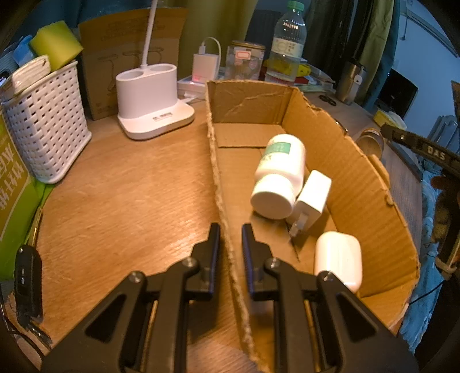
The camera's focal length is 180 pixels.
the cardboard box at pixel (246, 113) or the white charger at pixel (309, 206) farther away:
the cardboard box
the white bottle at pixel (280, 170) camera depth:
133 mm
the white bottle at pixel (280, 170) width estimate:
39 mm
